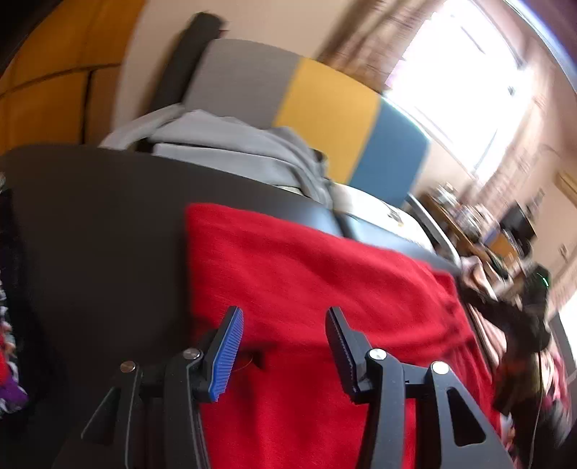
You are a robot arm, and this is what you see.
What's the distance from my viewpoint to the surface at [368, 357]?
Somewhere near 75 mm.
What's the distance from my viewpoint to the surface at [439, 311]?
Somewhere near 254 mm.
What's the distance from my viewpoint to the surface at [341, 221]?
Somewhere near 402 mm.
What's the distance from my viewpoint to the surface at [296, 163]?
Somewhere near 645 mm.
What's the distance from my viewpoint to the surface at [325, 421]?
Somewhere near 126 mm.
